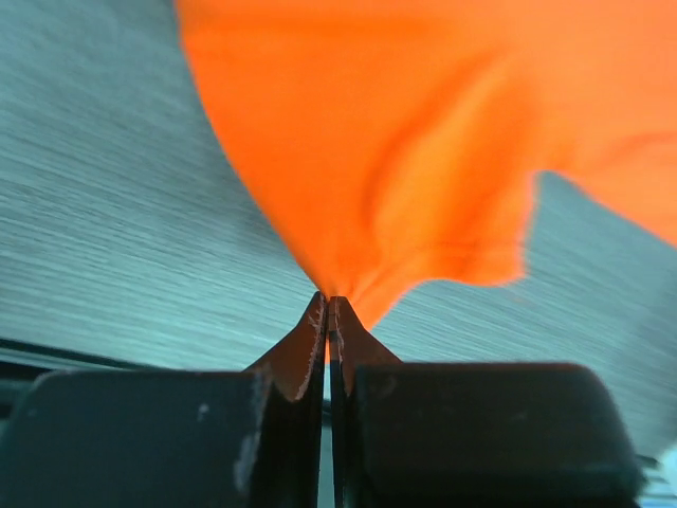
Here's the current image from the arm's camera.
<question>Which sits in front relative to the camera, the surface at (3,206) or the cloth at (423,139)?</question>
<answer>surface at (3,206)</answer>
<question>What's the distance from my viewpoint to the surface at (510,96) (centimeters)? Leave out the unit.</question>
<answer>20</answer>
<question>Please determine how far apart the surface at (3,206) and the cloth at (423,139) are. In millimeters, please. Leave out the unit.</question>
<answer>168</answer>
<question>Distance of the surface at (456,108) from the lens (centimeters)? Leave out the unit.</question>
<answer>19</answer>
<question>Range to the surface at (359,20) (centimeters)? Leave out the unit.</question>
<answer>16</answer>
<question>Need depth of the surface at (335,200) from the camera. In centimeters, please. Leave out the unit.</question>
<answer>19</answer>
